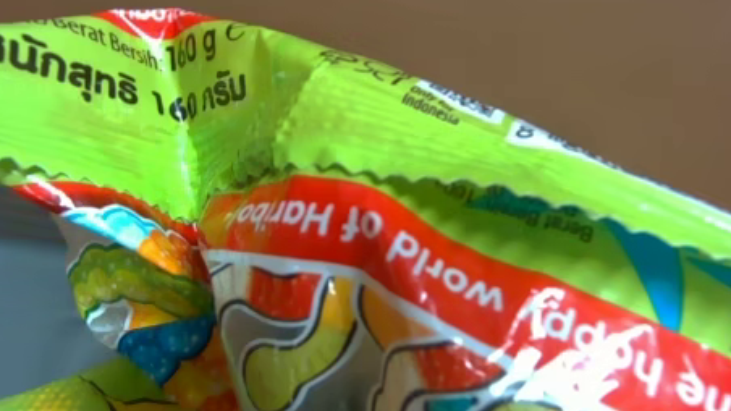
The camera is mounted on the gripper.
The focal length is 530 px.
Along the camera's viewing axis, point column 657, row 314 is 7.5 centimeters out.
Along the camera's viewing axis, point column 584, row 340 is 7.4 centimeters out.
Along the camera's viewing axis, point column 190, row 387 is 11.8 centimeters out.
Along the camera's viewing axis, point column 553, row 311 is 7.5 centimeters out.
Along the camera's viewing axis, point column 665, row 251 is 8.0 centimeters out.
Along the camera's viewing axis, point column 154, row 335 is 11.9 centimeters out.
